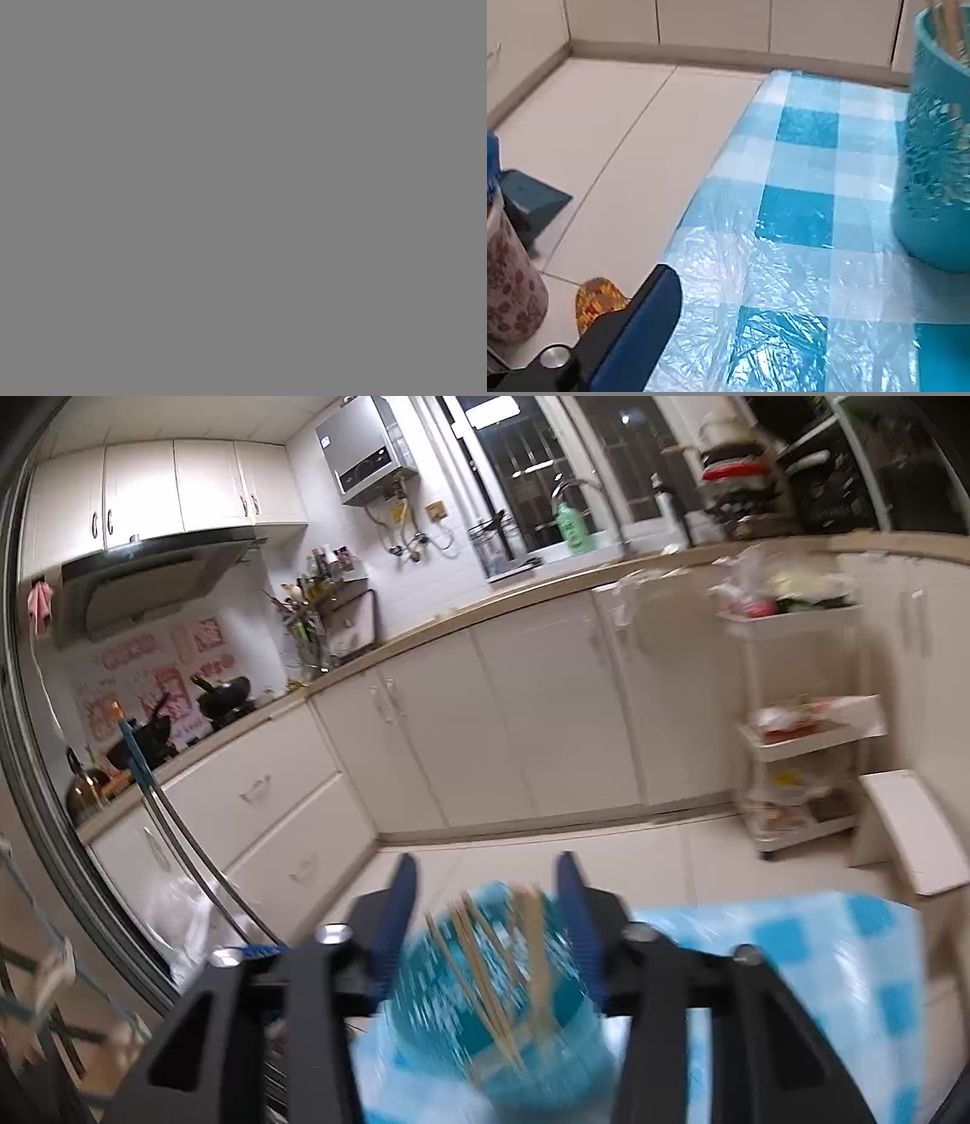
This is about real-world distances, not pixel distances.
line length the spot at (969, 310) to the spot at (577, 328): 68.1 centimeters.
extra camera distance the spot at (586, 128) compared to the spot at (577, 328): 41.9 centimeters.
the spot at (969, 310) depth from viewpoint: 25.0 centimeters.
